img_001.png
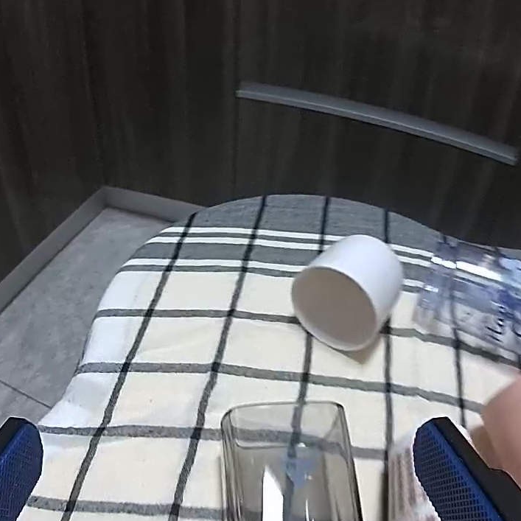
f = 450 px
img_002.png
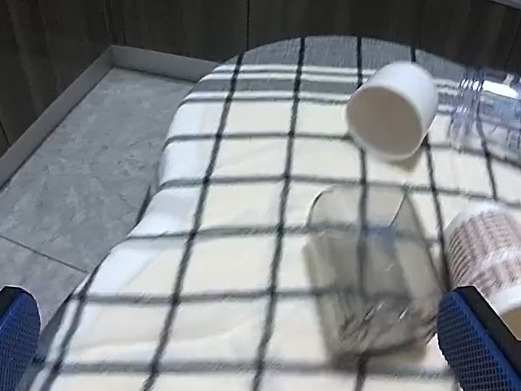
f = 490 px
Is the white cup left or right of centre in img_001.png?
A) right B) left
A) right
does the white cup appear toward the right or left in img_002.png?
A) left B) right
B) right
